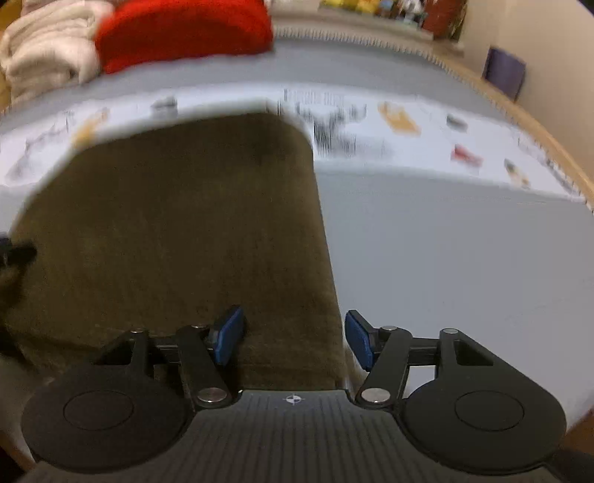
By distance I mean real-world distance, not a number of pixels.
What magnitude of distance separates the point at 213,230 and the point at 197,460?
0.583ft

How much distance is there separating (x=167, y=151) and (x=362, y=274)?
215 mm

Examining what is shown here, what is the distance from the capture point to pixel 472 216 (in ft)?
0.99

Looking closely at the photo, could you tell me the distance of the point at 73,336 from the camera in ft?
0.40

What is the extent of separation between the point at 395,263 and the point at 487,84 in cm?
106.3

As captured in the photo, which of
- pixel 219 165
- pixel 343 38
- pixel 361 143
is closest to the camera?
pixel 219 165

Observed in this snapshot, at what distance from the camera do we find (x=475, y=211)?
1.011 feet

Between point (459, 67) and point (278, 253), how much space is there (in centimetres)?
132.5

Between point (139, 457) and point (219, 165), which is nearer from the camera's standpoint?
point (139, 457)

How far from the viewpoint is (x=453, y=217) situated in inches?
11.71

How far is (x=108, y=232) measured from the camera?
183 mm

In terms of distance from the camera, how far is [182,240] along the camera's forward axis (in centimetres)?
19.3

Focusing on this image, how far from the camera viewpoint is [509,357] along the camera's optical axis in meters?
0.19

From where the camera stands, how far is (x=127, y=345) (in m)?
0.08

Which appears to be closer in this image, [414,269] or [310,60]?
[414,269]

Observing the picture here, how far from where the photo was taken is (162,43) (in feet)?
1.99

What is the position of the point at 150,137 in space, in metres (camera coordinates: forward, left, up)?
(0.239, 0.146, 0.112)

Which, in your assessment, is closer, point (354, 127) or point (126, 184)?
point (126, 184)

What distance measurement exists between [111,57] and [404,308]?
1.04 m

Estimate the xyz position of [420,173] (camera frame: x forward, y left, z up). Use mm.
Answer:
(347, -175, 103)

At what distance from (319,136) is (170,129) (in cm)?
22.1

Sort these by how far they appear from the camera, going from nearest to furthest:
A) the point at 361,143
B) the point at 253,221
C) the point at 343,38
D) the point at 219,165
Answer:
the point at 253,221 → the point at 219,165 → the point at 361,143 → the point at 343,38

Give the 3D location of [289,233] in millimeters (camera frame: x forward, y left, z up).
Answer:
(196, 4, 10)
